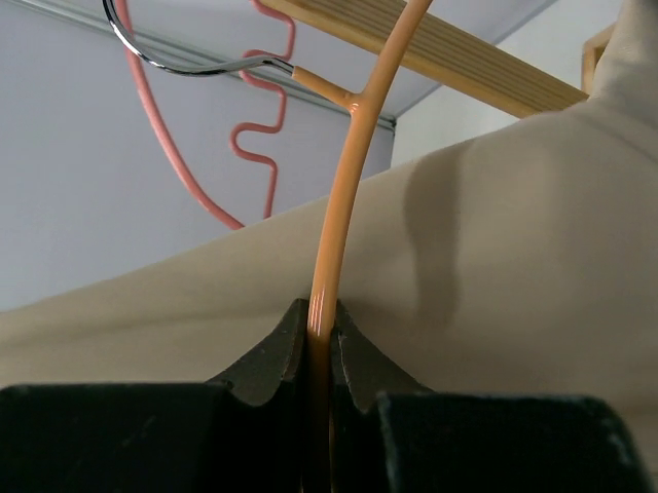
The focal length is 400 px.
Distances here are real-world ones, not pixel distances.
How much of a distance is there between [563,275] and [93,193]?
87.6 cm

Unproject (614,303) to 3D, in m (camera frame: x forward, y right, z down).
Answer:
(0.146, 0.104, 0.020)

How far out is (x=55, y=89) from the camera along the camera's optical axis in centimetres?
79.7

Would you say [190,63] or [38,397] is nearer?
[38,397]

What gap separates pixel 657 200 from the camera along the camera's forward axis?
15.0cm

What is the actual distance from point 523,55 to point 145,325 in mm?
666

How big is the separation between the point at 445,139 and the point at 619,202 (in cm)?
64.5

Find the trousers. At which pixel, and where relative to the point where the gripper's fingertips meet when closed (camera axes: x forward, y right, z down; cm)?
(494,277), offset (0.1, 6.5, -1.0)

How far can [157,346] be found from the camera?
0.147 metres

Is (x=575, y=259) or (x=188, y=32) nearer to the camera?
(x=575, y=259)

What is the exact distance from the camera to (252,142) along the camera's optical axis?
3.048 ft

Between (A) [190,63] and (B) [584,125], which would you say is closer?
(B) [584,125]

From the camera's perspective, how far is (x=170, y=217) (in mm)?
855

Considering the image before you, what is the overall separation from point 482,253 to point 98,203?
848mm

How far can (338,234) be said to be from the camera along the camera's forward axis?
0.112m

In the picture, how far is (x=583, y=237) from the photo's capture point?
149 mm

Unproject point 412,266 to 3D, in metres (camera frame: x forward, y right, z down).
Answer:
(0.149, 0.031, 0.006)

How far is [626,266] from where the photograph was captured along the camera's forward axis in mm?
147
